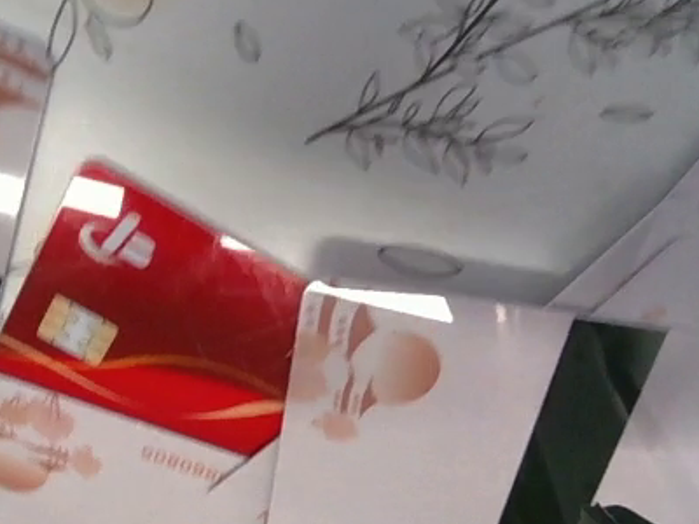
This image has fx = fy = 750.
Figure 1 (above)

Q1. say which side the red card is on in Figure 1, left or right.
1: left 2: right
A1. 1

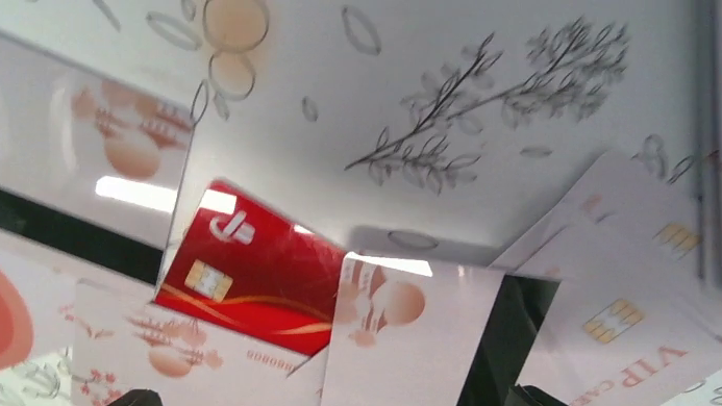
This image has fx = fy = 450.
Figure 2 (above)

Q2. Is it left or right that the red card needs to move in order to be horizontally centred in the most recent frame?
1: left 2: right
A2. 2

